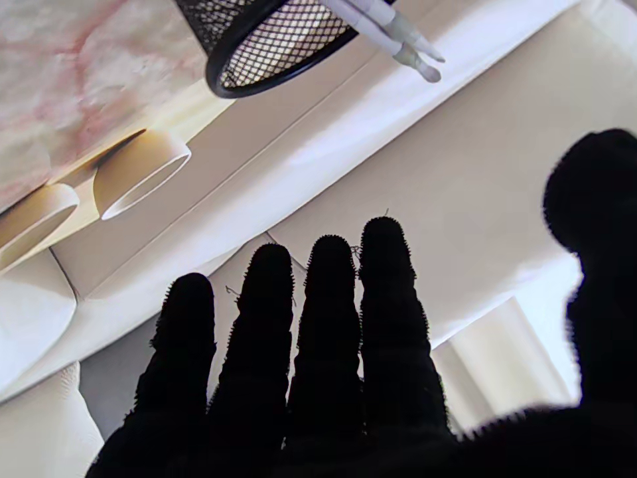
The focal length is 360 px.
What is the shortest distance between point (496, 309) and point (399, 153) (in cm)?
20.8

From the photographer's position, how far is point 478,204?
15.47 inches

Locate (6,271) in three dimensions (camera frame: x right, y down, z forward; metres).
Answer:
(-0.385, 0.041, 0.451)

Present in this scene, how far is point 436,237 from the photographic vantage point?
1.313 feet

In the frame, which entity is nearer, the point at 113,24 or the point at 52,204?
the point at 113,24

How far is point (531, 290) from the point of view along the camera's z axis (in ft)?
1.323

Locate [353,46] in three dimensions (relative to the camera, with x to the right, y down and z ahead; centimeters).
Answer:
(3.7, -20.5, 38.4)

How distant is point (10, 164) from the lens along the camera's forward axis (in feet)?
1.126

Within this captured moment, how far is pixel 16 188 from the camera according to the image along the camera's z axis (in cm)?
40.2

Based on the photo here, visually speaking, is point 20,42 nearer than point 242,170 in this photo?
Yes

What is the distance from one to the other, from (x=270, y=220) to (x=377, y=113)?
16.5 centimetres

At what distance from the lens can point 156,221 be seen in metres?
0.416

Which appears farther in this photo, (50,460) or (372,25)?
(50,460)

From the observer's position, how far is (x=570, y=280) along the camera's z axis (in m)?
0.395

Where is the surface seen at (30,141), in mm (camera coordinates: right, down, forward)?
(-252, -86, 319)

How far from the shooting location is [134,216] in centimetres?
42.5

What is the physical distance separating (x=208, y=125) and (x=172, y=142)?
47 mm

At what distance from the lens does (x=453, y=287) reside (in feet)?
1.321

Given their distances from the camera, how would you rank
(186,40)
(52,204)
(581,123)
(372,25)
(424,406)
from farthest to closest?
(52,204), (581,123), (186,40), (372,25), (424,406)

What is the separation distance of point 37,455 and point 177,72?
0.454m

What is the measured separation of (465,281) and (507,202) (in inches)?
3.82

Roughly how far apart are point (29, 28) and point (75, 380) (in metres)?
0.389

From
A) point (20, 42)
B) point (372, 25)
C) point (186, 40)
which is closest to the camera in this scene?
point (372, 25)
